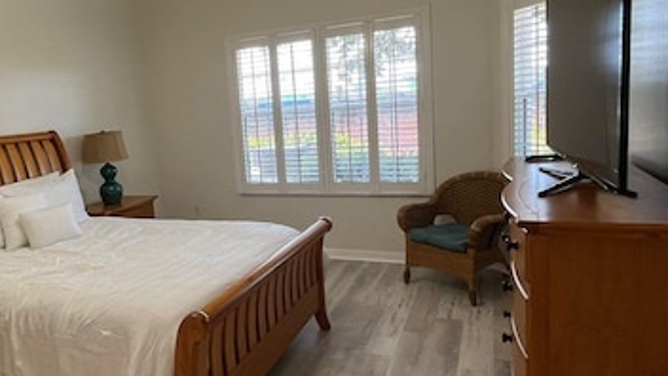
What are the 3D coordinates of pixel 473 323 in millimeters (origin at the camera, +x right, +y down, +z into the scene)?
(835, 847, 3322)

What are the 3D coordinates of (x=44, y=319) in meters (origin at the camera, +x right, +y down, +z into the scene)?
(-1.24, 0.56, 1.95)

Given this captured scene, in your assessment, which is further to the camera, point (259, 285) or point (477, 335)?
point (477, 335)

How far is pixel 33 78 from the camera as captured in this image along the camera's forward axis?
361 centimetres

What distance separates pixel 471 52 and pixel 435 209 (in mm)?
1283

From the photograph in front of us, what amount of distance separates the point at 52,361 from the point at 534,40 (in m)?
3.53

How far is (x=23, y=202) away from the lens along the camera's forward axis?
2.88 metres

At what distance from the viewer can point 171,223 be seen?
3309mm

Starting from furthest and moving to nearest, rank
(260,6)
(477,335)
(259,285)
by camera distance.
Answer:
(260,6) → (477,335) → (259,285)

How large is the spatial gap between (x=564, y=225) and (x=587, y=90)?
72 cm

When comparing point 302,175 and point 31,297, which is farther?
point 302,175

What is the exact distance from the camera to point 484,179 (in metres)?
4.07

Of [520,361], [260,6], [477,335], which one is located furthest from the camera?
[260,6]

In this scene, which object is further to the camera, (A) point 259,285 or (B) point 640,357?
(A) point 259,285

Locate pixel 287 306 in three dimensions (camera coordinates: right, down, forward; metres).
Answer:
(-0.28, 0.66, 2.76)

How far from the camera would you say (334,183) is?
465 cm

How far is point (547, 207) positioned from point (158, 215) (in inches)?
168

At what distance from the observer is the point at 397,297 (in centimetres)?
376

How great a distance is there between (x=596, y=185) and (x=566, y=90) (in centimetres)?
48

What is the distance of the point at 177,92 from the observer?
4936mm

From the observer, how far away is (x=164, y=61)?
491cm

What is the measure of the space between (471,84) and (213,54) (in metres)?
2.40

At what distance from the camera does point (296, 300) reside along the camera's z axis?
113 inches
